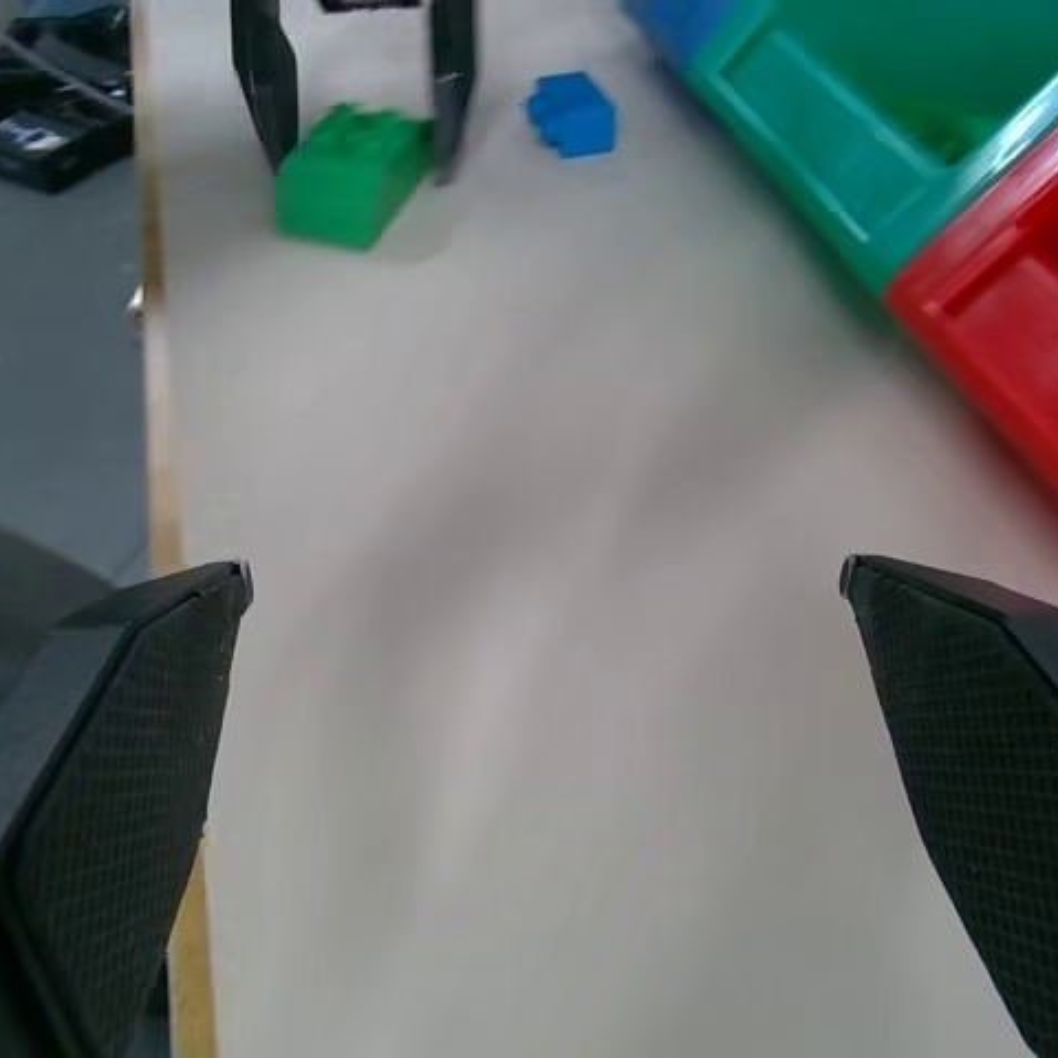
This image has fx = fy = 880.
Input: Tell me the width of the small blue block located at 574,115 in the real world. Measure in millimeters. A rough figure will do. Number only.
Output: 29
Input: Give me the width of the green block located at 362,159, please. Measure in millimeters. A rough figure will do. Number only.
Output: 42
